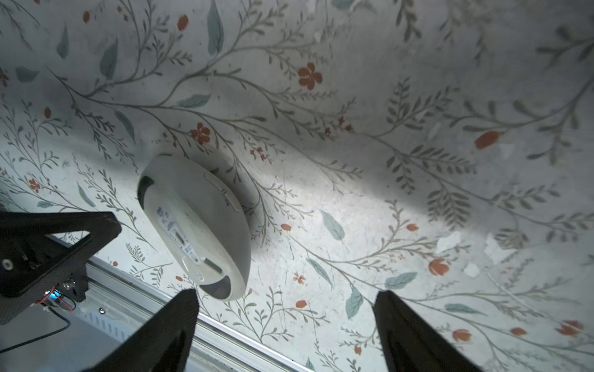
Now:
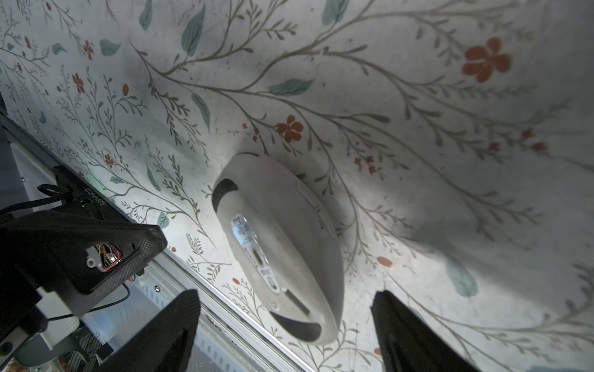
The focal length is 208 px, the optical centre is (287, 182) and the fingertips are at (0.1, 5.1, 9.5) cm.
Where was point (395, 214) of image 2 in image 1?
[284, 188]
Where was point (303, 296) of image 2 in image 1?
[214, 257]
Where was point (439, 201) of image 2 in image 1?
[307, 173]
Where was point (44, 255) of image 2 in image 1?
out of view
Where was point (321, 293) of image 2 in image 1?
[223, 248]
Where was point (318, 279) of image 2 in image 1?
[220, 238]
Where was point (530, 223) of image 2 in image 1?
[358, 178]
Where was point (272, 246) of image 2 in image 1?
[184, 222]
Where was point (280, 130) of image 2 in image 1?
[193, 135]
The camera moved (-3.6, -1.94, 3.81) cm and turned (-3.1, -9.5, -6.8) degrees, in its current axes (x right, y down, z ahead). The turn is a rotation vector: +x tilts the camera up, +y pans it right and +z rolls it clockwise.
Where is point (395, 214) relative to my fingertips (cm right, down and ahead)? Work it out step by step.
Same point in image 1: (284, 188)
Lens distortion: small
Corrected for the turn = (284, 188) rotated by (3.1, 9.5, 6.8) degrees = (319, 178)
Shift in x = 319 - 395 = -76 px
Pixels from centre = 319 - 287 = 32 px
Depth = (focal length × move right - pixels from centre × move ahead) / shift = (208 × (-3.6) - 32 × 3.81) / (-76) = (-748.8 - 121.92) / (-76) = -870.72 / (-76) = 11.5 cm
Right of the camera = (x - centre x) × depth / focal length = (395 - 287) × 11.5 / 208 = 6.0 cm
Down from the camera = (y - centre y) × depth / focal length = (214 - 182) × 11.5 / 208 = 1.8 cm
Offset = (right, down, depth) - fingertips = (6.0, 1.8, 11.5) - (0.1, 5.1, 9.5) = (5.9, -3.3, 2.0) cm
If I closed now, would that point be between the fingertips? no
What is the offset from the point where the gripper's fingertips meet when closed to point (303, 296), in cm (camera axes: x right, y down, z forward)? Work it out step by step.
Same point in image 1: (214, 257)
Lens distortion: small
Corrected for the turn = (214, 257) rotated by (3.1, 9.5, 6.8) degrees = (245, 235)
Shift in y = 235 - 296 = -61 px
Pixels from centre = 235 - 182 = 53 px
Depth = (focal length × move down - pixels from centre × move ahead) / shift = (208 × (-1.94) - 53 × 3.81) / (-61) = (-403.52 - 201.93) / (-61) = -605.45 / (-61) = 9.9 cm
Right of the camera ≈ 0.8 cm
Down from the camera ≈ 5.1 cm
Offset = (right, down, depth) - fingertips = (0.8, 5.1, 9.9) - (0.1, 5.1, 9.5) = (0.7, 0.0, 0.4) cm
If I closed now, would that point be between the fingertips? yes
